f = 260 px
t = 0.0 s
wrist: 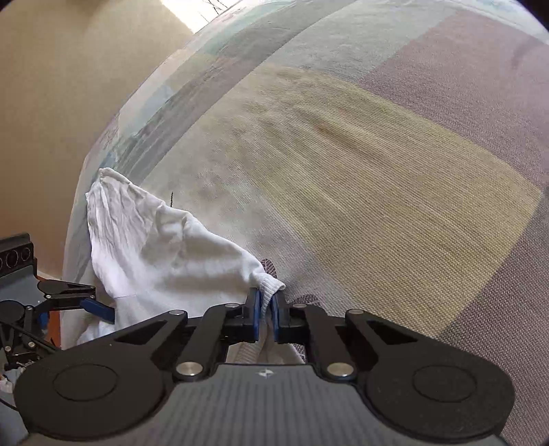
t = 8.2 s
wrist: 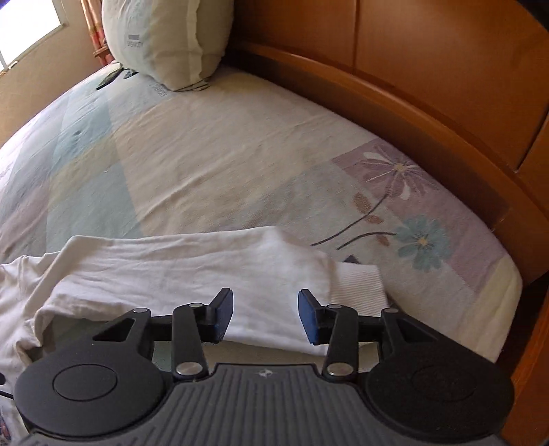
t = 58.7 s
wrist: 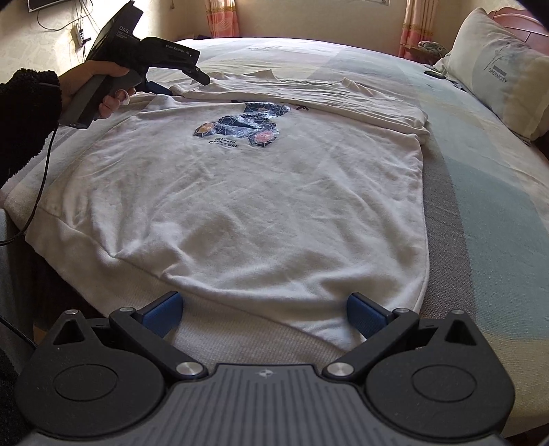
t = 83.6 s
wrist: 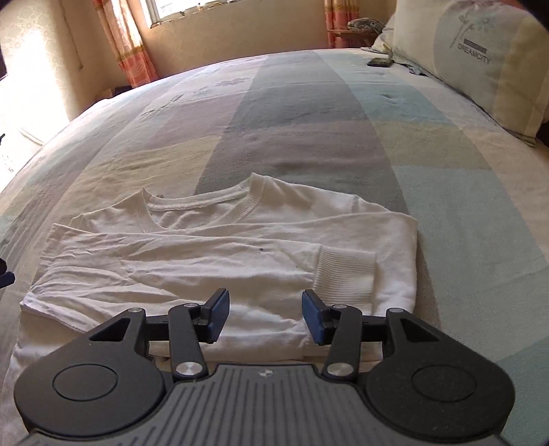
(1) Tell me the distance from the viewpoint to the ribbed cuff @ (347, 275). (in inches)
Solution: Approximately 7.0 in.
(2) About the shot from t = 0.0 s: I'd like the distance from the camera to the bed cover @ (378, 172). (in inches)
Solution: Approximately 5.9 in.
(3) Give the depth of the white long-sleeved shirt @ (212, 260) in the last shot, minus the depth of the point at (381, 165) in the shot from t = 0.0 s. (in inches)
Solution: 2.5 in.
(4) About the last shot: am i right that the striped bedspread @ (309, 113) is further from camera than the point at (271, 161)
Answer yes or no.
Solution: Yes.
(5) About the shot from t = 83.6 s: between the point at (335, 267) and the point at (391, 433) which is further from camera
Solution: The point at (335, 267).
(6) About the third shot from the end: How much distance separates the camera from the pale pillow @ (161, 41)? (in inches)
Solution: Approximately 14.6 in.
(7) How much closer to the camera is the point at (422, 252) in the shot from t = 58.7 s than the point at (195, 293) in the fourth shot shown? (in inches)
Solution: 1.4 in.
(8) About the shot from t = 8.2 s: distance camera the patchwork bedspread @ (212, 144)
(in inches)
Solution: Approximately 13.2 in.
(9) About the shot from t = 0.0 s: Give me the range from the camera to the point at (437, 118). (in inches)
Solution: Approximately 5.3 in.
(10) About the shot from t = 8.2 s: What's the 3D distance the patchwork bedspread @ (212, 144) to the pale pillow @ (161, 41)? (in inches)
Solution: Approximately 11.7 in.
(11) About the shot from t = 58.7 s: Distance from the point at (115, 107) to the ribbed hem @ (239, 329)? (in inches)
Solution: Approximately 12.2 in.
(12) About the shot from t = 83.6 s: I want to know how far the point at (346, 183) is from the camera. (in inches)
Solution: Approximately 10.5 in.
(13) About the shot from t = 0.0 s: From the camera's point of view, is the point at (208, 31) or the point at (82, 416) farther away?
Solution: The point at (208, 31).
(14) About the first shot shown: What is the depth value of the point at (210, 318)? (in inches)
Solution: Approximately 3.4 in.
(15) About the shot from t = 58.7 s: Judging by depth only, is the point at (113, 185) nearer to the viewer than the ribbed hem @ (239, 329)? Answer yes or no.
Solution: No.
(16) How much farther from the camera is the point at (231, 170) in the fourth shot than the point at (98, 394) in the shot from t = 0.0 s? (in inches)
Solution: 10.8 in.
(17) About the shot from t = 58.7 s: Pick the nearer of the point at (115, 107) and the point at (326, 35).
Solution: The point at (115, 107).
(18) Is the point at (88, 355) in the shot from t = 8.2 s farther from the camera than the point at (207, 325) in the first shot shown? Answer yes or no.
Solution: No.
